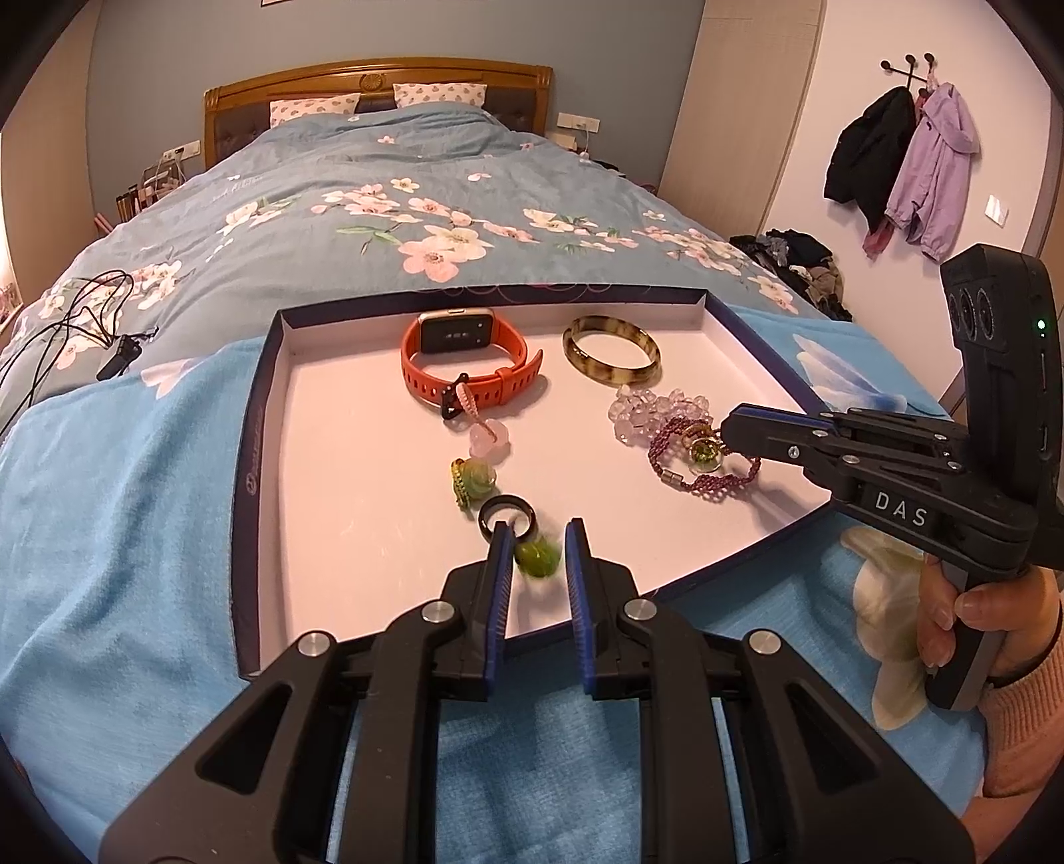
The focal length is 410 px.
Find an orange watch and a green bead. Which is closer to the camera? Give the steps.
Orange watch: at (449, 331), depth ≈ 21.4 cm
Green bead: at (478, 475), depth ≈ 15.9 cm
Compare the depths: 15.9 < 21.4
Answer: green bead
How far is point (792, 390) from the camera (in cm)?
22.9
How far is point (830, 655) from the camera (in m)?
0.13
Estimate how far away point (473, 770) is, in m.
0.09
